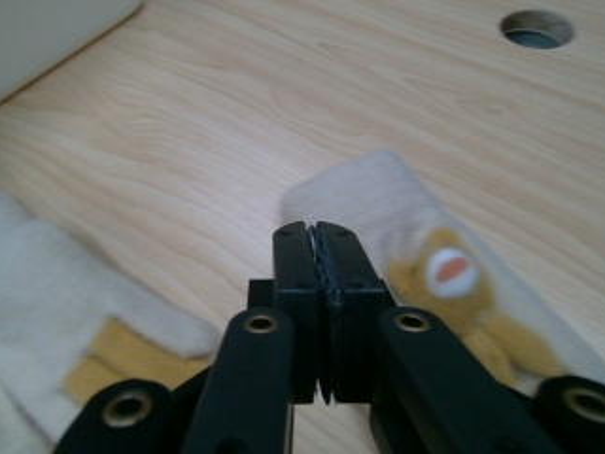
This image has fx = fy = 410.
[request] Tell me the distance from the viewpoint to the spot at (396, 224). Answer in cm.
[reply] It's about 21.7 cm away.
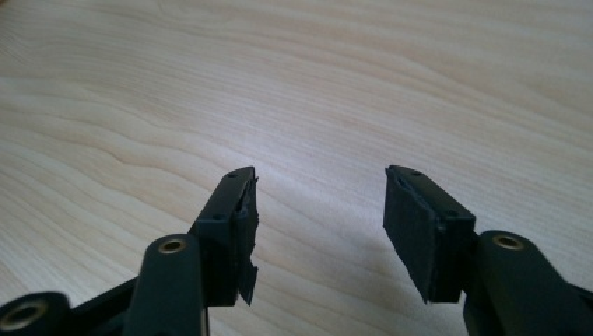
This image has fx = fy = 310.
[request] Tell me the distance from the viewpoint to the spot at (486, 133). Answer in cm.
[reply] It's about 14.4 cm away.
